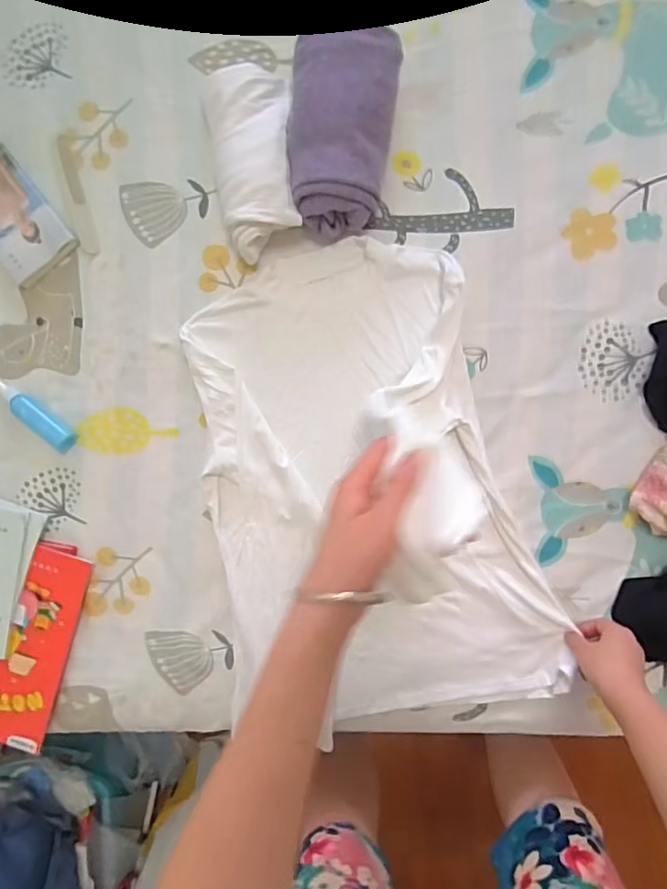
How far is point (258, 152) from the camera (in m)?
0.617
